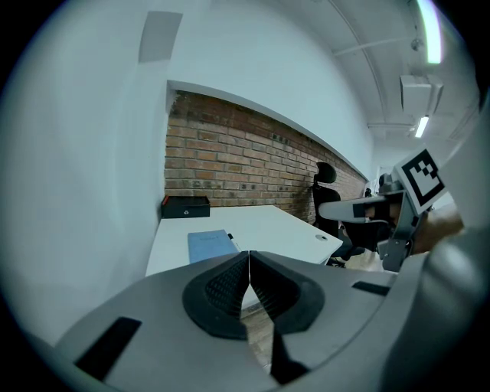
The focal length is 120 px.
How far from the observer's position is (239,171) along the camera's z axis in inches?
30.79

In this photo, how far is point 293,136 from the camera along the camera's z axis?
0.942 metres

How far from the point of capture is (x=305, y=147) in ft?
3.445

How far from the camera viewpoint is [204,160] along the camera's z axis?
65.7cm

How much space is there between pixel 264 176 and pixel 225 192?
0.332 metres

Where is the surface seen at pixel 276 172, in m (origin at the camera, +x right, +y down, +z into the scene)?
(0.250, -0.193, 0.941)

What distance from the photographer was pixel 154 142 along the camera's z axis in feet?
1.295

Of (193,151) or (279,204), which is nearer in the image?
(193,151)

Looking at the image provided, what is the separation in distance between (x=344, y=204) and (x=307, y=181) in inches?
46.97

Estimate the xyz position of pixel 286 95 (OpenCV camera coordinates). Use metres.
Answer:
(0.277, -0.695, 0.636)

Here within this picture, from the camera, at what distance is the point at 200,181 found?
2.223 ft

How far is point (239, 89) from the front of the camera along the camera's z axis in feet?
1.620

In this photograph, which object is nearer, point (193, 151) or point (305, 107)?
point (193, 151)

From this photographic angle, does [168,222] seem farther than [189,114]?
No

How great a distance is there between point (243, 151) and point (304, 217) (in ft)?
3.555

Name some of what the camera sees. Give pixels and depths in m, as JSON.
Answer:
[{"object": "notebook", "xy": [211, 247], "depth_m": 0.364}]

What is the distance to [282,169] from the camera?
96.8cm

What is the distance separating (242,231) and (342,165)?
2096 millimetres
